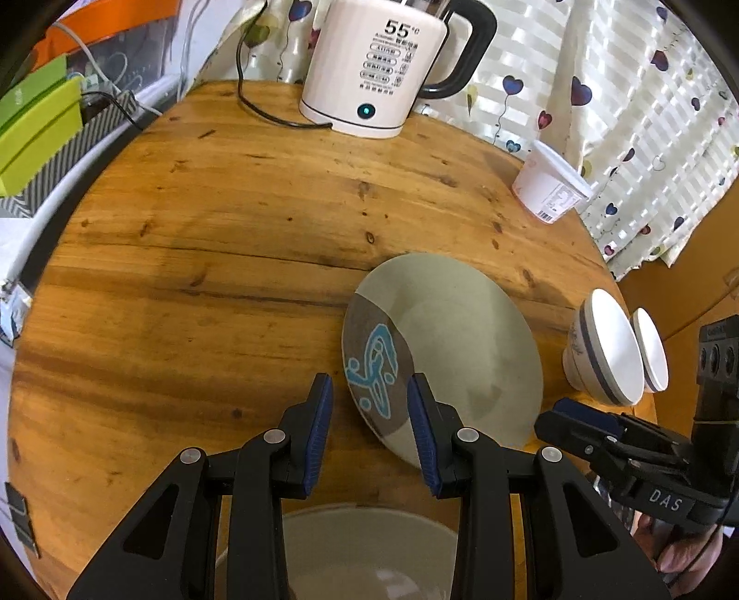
In camera coordinates, the surface at (172, 155) has a depth of 8 inches.
Of the two, the white kettle seen at (384, 69) and the white tub seen at (550, 189), the farther is the white tub.
Given the surface at (394, 523) and the surface at (532, 312), the farther one from the lens is the surface at (532, 312).
The estimated depth of the surface at (174, 419) from the camera is 5 inches.
As far as I can tell, the surface at (468, 399) is 7 inches from the camera.
The distance from the white kettle seen at (384, 69) to the white tub seen at (550, 189) is 10 inches.
In terms of distance to the camera, between the surface at (593, 339) and the surface at (558, 345) the larger belongs to the surface at (558, 345).
